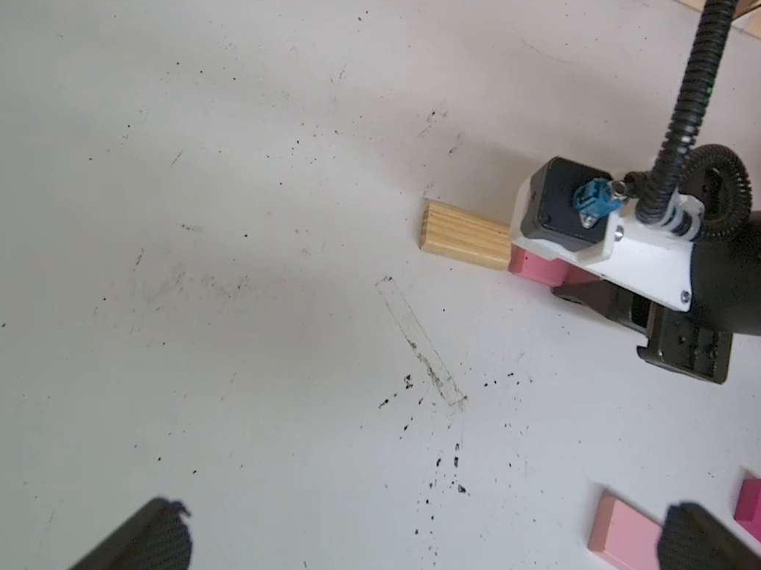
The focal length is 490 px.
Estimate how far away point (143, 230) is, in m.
0.280
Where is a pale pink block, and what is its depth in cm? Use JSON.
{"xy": [623, 540], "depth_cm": 27.8}
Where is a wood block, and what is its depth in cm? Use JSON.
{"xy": [465, 237], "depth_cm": 32.3}
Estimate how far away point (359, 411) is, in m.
0.276
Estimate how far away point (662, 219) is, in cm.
21.5
